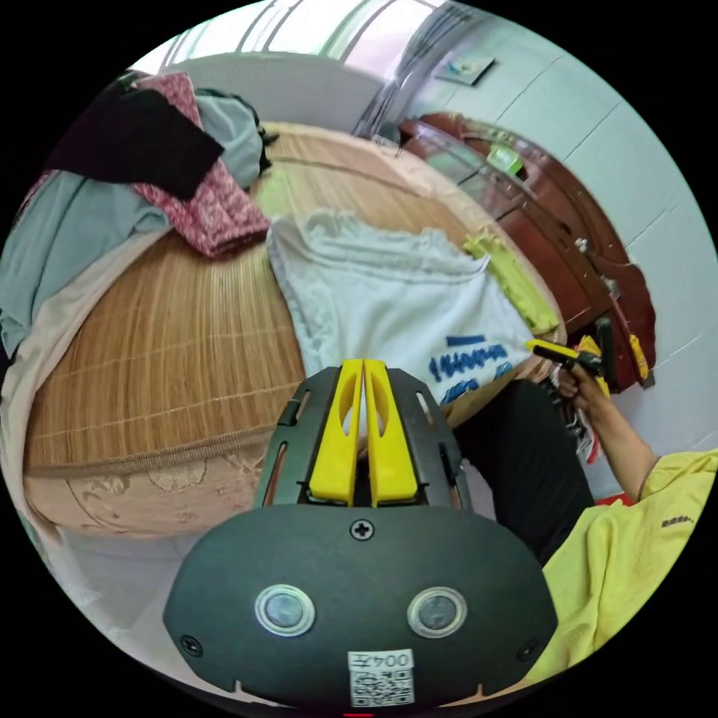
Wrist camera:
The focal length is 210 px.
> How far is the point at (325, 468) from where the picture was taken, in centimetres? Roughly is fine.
7 centimetres
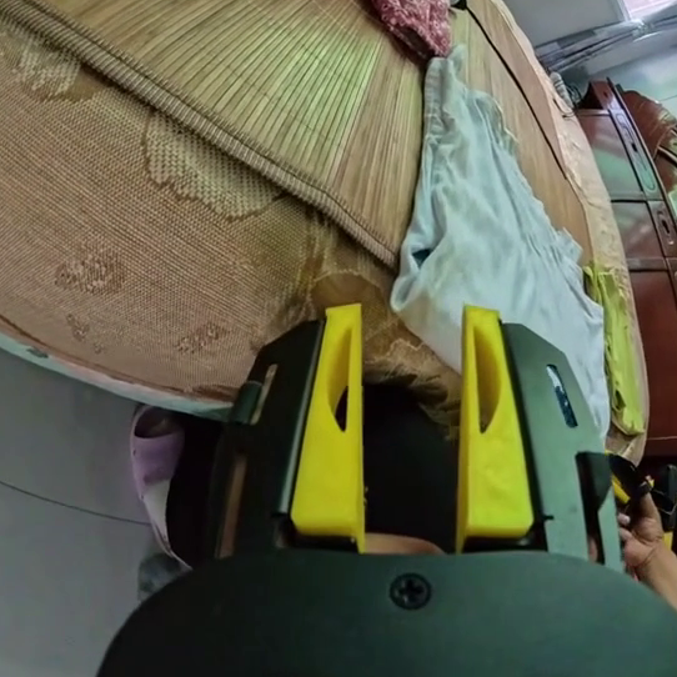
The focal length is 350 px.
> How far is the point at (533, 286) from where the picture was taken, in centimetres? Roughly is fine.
43 centimetres
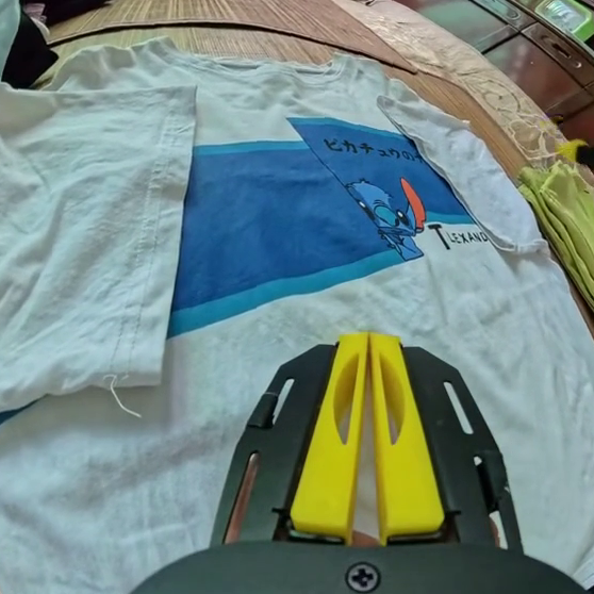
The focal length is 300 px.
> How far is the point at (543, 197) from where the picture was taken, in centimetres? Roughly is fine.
38 centimetres
